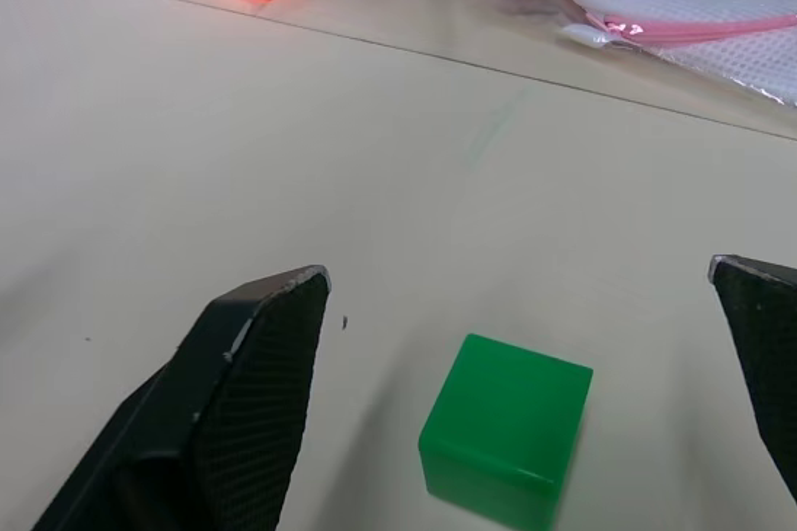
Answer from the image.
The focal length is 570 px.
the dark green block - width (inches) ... 1.1
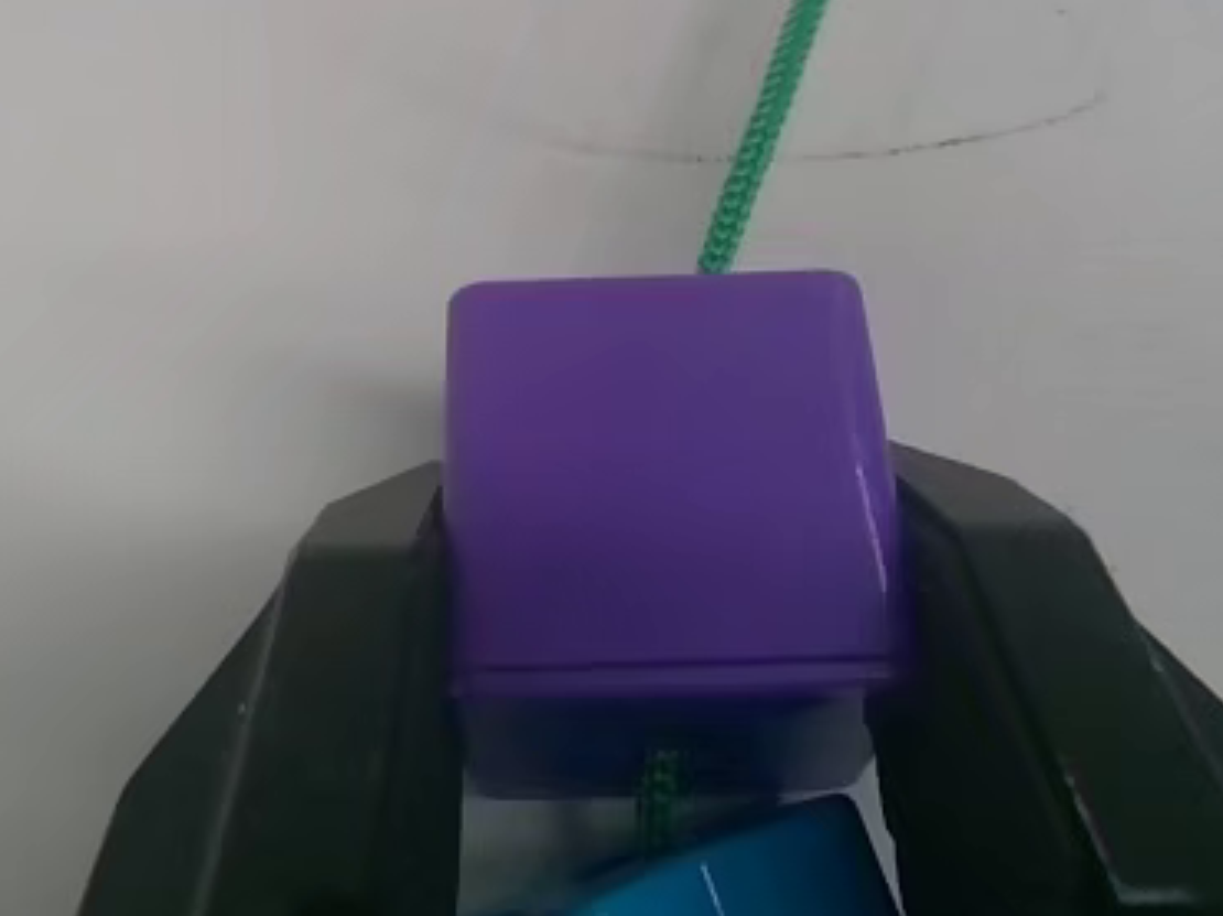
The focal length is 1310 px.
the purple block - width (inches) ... 1.0
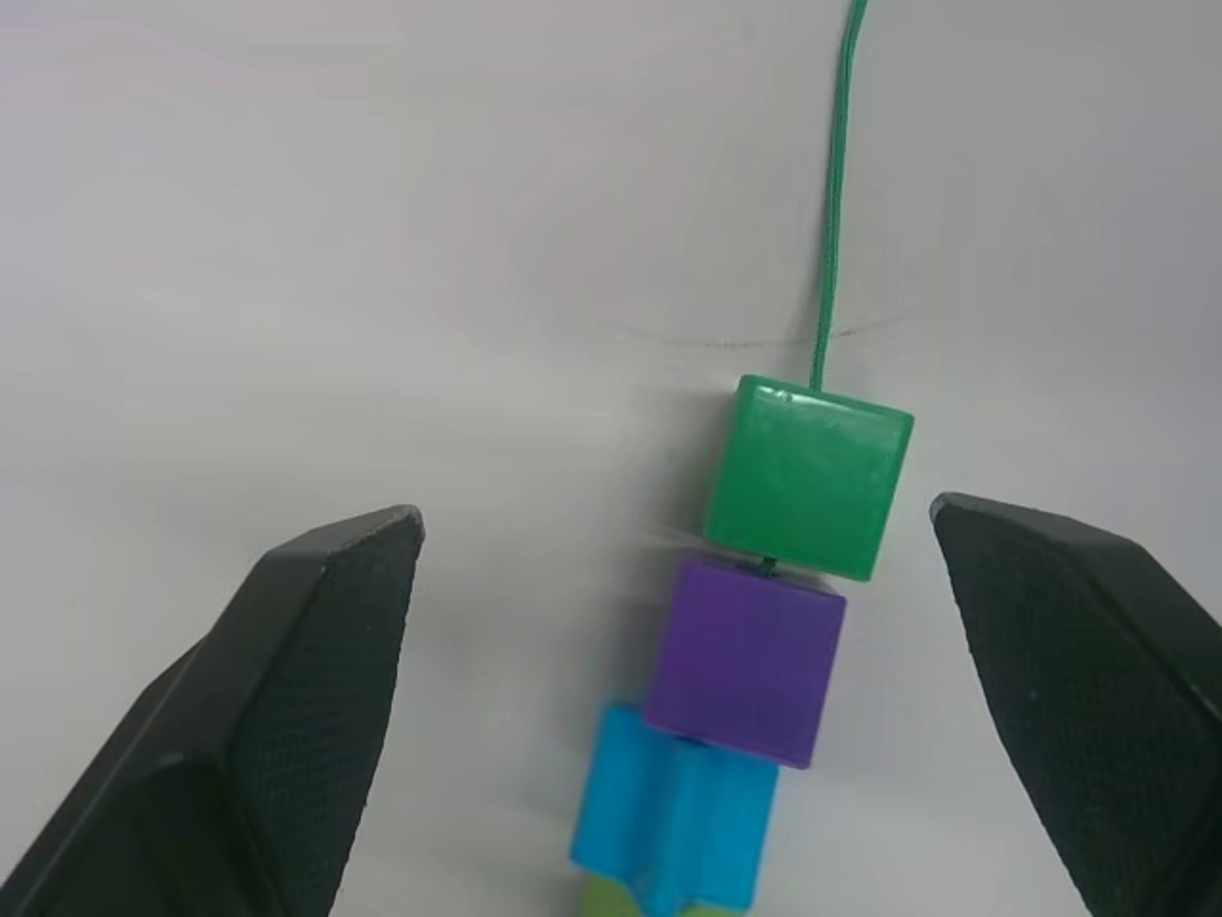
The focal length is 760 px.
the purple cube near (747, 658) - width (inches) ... 1.1
